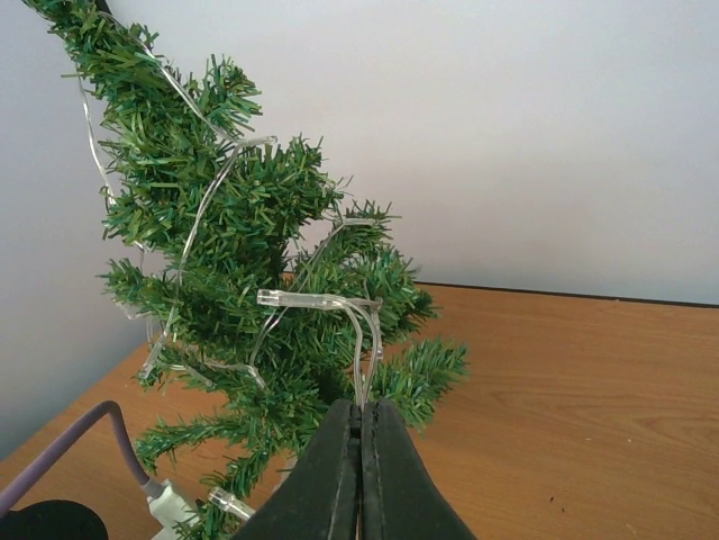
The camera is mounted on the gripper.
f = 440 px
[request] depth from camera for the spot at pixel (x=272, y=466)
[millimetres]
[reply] It's roughly 495 mm from the lens.
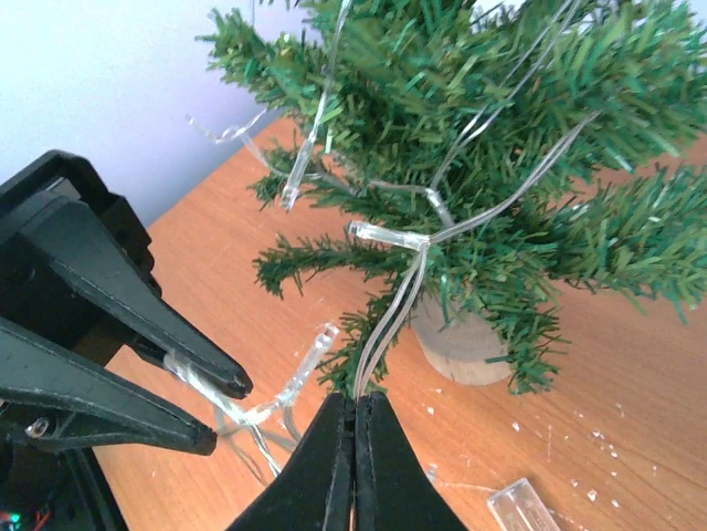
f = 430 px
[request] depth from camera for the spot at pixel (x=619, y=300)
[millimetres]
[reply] It's roughly 366 mm from the lens.
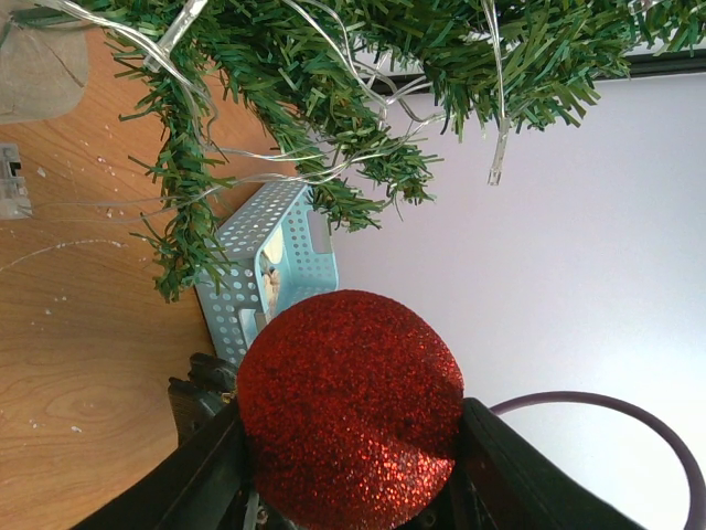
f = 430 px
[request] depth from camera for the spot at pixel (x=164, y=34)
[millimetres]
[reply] It's roughly 121 mm from the lens.
